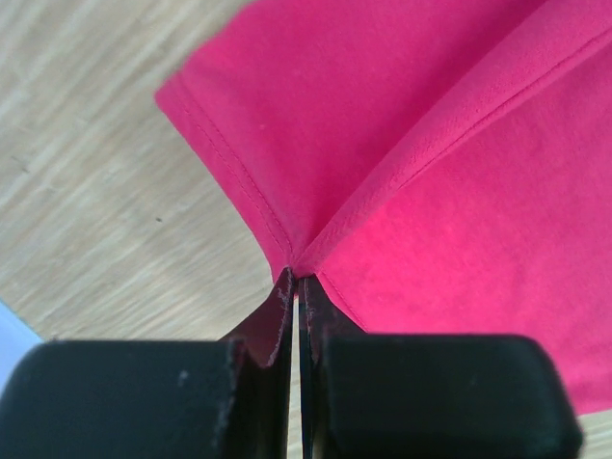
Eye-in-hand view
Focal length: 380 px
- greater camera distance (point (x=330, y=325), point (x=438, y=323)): point (x=438, y=323)
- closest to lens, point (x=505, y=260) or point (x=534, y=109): point (x=534, y=109)
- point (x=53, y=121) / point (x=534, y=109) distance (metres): 0.259
